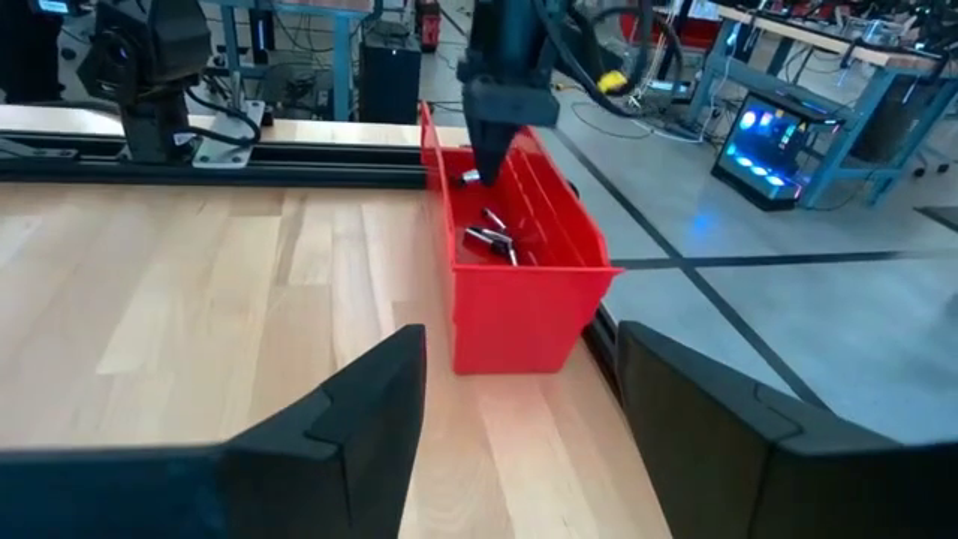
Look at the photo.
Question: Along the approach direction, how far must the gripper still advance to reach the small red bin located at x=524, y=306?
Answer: About 17.7 centimetres.

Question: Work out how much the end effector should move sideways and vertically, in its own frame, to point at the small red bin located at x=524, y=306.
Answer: Right by 1.8 centimetres; down by 7.1 centimetres.

